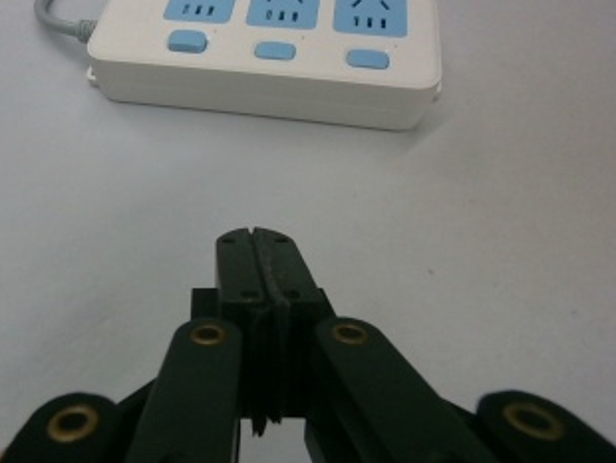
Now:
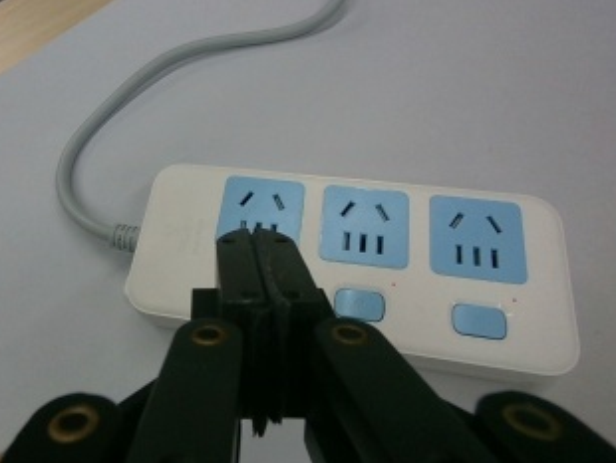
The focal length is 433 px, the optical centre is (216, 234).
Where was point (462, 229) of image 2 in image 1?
[359, 7]
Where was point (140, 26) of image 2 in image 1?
out of view
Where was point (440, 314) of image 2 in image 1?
[337, 55]
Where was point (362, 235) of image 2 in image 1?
[281, 11]
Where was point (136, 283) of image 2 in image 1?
[96, 42]
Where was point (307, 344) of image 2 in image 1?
on the gripper
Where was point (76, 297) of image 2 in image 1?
[45, 85]
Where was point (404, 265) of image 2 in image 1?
[312, 27]
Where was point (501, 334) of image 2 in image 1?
[384, 65]
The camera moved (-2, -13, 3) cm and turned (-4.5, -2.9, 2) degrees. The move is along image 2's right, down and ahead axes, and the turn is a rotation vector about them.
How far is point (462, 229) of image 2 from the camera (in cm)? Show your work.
Same point in image 1: (359, 7)
Lens distortion: small
Without the rotation = (359, 7) rotated by (4.5, 2.9, -2) degrees = (382, -49)
Shift in y = -49 - 229 = -278 px
Pixels from centre = -49 - 234 = -283 px
Depth = (focal length * move down - pixels from centre * move ahead) / shift = (433 * (-13) - (-283) * 3) / (-278) = (-5629 - (-849)) / (-278) = -4780 / (-278) = 17.2 cm
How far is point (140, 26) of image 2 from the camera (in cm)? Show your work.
Same point in image 1: out of view, so can't triangulate
Depth ≈ 28.2 cm
